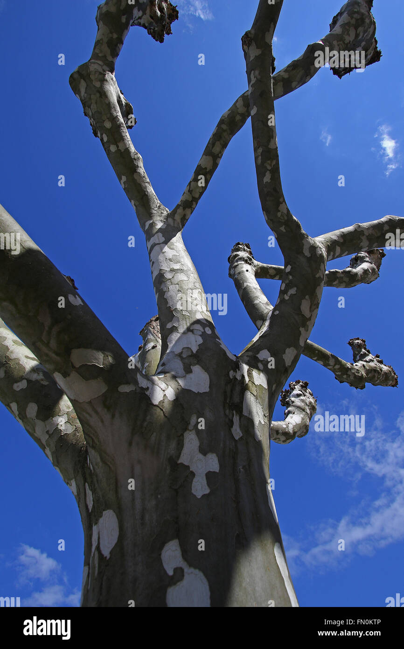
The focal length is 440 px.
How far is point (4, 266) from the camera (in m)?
0.602
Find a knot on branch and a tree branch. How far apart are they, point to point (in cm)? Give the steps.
Knot on branch: at (299, 405), depth ≈ 152.2 cm
Tree branch: at (310, 349), depth ≈ 151.5 cm
Gap across the image ≈ 19.6 cm
Depth gap = 152.2 - 151.5 = 0.7 cm
Total distance = √(gap across the image² + depth gap²) = √(19.6² + 0.7²) = 19.6 cm
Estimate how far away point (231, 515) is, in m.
0.592
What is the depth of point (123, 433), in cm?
61.6
